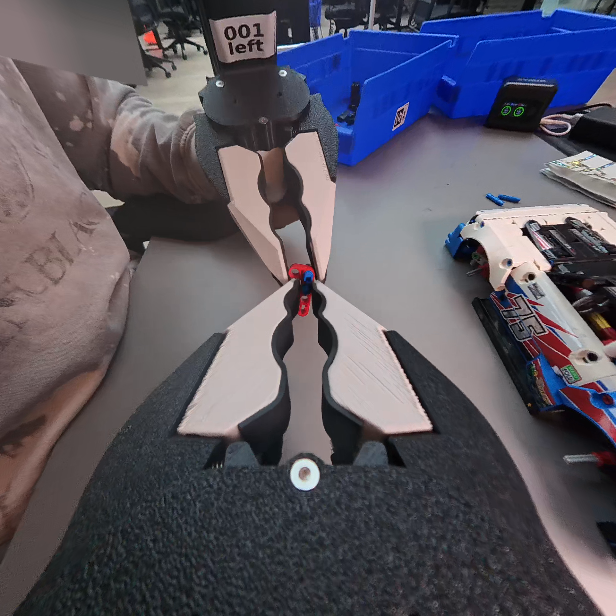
Q1. I want to know how far the spot at pixel (x=486, y=372) is from the camera. In centimetres, please. Answer in JSON.
A1. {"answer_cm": 19.4}

Q2. Which of these two is further from the camera: the spot at pixel (x=389, y=308), the spot at pixel (x=349, y=160)? Answer in JSON.
A2. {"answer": "spot at pixel (x=349, y=160)"}

Q3. Tell me the distance from the viewpoint to the spot at pixel (x=92, y=402). In centimetres, please. Answer in JSON.
A3. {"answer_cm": 19.6}

Q4. Which of these two is further from the camera: the spot at pixel (x=279, y=417), the spot at pixel (x=560, y=280)? Answer in JSON.
A4. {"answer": "spot at pixel (x=560, y=280)"}

Q5. How far from the spot at pixel (x=611, y=182) is the spot at pixel (x=349, y=160)? In centimetres, please. Answer in JSON.
A5. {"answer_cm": 30.6}

